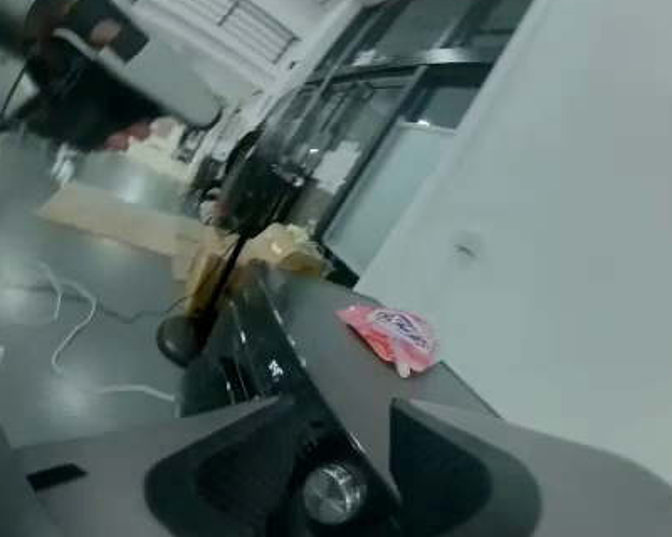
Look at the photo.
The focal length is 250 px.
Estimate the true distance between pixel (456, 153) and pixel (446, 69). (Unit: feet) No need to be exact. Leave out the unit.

4

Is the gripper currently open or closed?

The gripper is open.

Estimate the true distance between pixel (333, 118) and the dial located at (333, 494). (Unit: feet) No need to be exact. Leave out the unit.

10

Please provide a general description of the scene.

The tilted view shows an indoor space with a grey floor, a white wall and dark-framed glass panels. A small pink packet rests on a dark grey surface in front of the gripper, beside a glossy black section with a round metallic knob. Cardboard and loose cables are visible on the floor in the background.

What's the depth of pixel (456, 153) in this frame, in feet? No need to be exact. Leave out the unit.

4

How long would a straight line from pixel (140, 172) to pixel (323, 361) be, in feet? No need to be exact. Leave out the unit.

14

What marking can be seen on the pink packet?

The pink packet bears dark blue and white lettering.

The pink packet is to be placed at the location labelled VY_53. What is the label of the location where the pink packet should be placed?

VY_53

